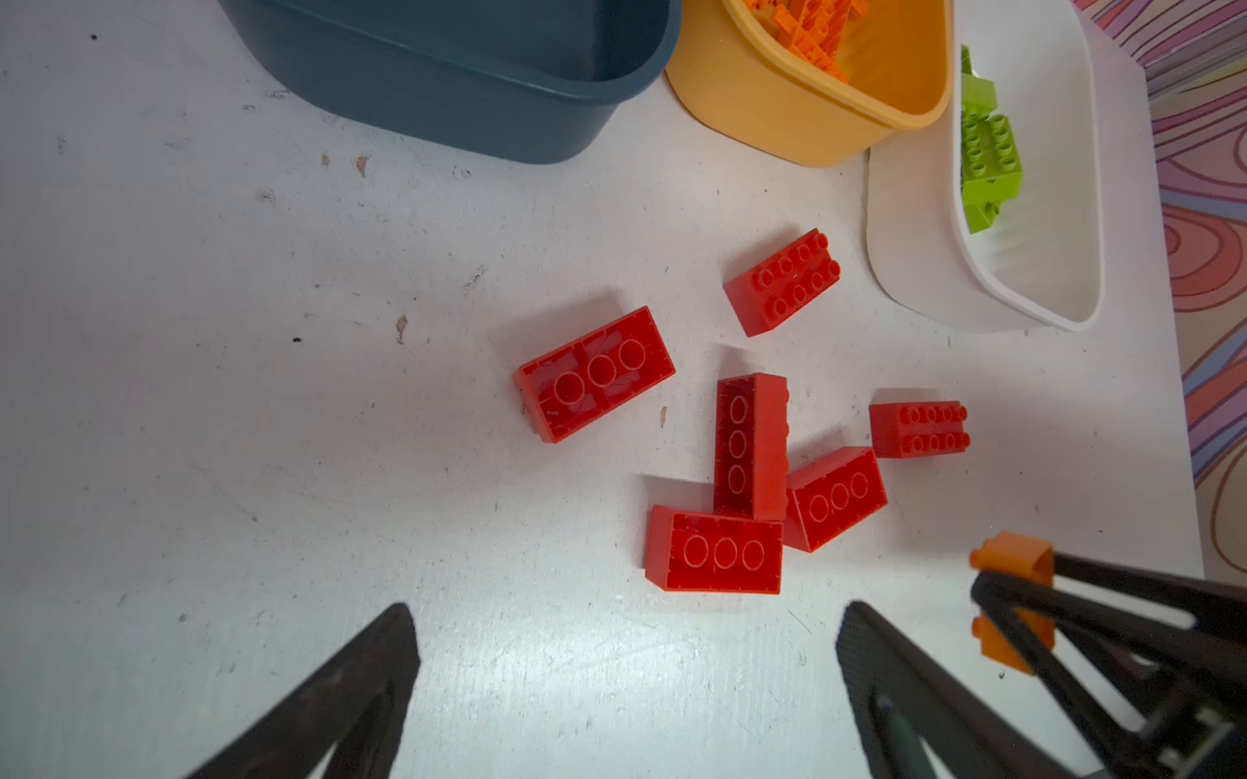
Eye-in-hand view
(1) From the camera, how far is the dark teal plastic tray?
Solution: Somewhere near 135 mm.
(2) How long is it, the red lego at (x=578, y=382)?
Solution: 66 mm or so.
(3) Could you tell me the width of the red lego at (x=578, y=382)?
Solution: Maybe 31 mm.
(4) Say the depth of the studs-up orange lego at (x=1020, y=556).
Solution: The studs-up orange lego at (x=1020, y=556) sits about 196 mm away.
